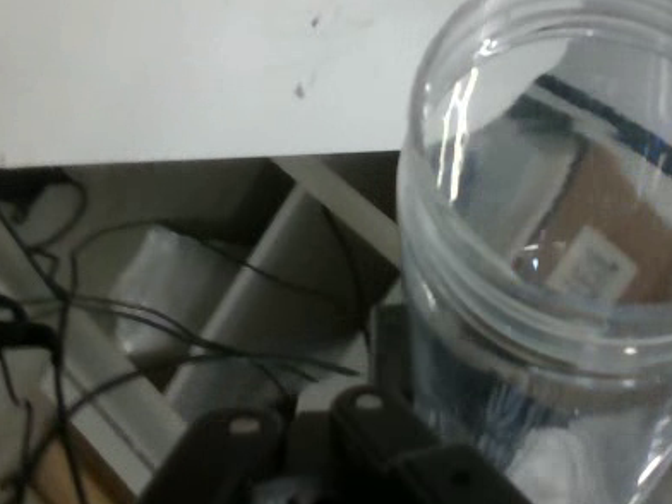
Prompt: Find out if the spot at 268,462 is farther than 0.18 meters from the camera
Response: No

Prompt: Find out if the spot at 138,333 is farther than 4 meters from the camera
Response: No

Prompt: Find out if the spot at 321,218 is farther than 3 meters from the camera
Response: No

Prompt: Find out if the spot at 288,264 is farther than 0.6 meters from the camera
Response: Yes

